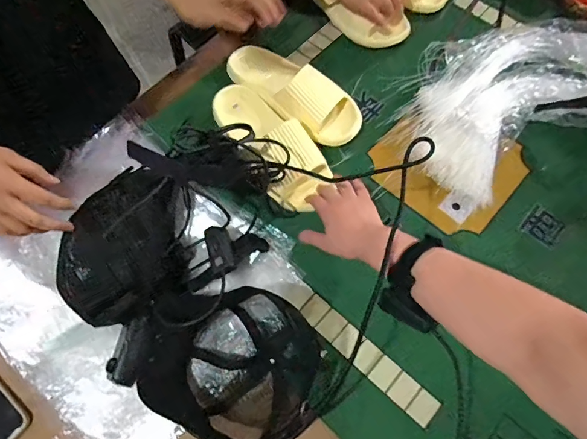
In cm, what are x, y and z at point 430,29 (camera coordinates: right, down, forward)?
(27.6, -38.2, 80.7)

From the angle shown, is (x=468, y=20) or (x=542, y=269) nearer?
(x=542, y=269)

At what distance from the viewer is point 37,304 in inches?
22.71

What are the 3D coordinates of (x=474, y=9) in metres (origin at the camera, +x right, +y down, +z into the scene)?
(0.373, -0.433, 0.830)

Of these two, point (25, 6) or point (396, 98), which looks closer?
point (25, 6)

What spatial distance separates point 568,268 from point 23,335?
80.2 centimetres

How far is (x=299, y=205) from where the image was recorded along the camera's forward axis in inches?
24.78

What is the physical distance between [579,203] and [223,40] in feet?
2.25

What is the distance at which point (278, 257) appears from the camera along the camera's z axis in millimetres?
594

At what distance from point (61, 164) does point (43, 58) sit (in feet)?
0.54

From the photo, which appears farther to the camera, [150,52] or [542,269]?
[150,52]

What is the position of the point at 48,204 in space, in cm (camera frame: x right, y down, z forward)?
(-27.2, -1.6, 44.5)

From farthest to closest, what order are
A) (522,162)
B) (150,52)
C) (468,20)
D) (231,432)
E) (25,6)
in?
(150,52) > (468,20) > (522,162) > (25,6) > (231,432)

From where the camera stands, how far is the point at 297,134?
24.73 inches

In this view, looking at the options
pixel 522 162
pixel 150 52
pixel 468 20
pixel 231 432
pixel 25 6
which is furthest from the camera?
pixel 150 52

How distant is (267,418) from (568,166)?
0.63 meters

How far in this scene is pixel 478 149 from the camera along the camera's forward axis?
0.65 m

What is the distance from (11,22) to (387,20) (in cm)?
60.1

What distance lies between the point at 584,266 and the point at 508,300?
363 millimetres

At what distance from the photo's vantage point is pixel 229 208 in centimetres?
61.6

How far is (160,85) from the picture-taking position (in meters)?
0.76

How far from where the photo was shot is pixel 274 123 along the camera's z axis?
0.69 meters

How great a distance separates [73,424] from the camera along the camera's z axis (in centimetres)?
51.2
